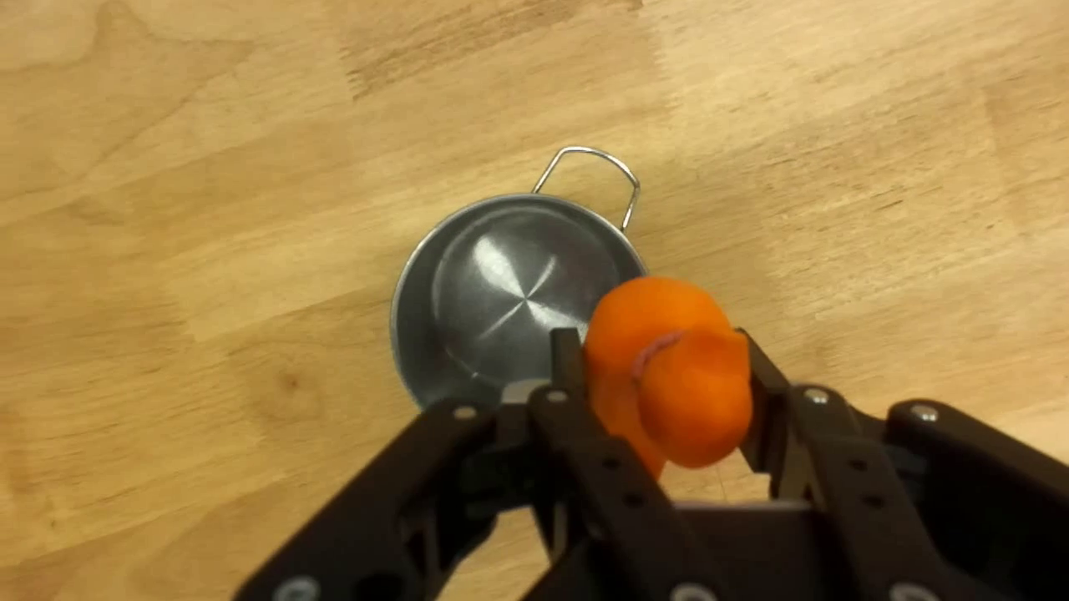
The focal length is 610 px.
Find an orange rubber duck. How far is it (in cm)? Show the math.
Position in the image: (666, 351)
Edges: (659, 277), (676, 463)
Size in the image = sqrt((676 - 659)^2 + (463 - 277)^2) = 187 px
Actual size ≈ 4.7 cm
Depth = focal length * actual size / size in the image = 610 * 4.7 / 187 = 15.3 cm
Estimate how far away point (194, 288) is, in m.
0.282
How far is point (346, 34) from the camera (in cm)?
26.0
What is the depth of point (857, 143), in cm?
27.2
